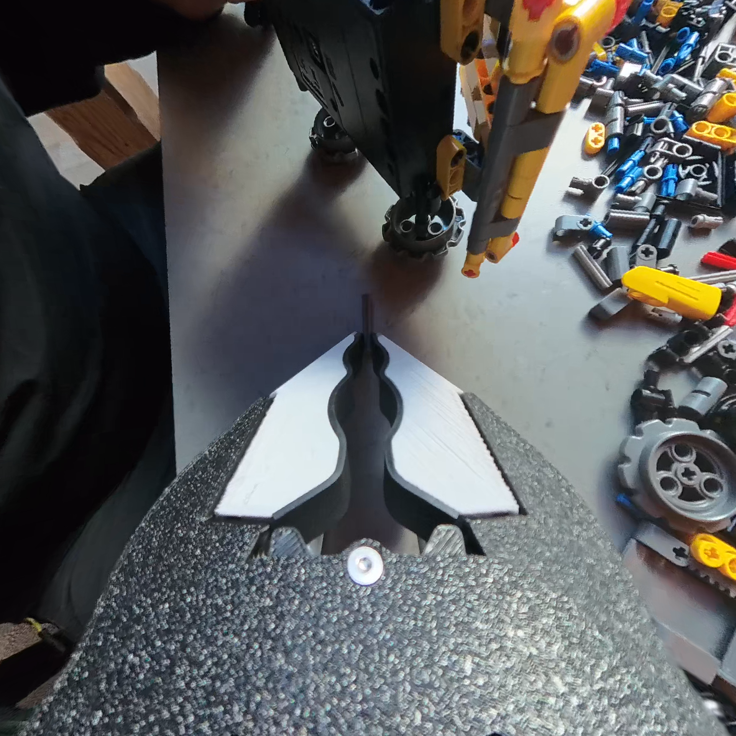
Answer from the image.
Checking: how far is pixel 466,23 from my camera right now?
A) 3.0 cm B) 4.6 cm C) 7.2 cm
C) 7.2 cm
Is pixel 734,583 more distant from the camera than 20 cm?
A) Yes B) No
B) No
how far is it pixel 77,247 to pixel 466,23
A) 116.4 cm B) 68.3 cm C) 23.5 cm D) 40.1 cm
C) 23.5 cm
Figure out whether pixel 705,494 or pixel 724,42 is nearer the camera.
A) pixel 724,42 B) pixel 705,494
B) pixel 705,494
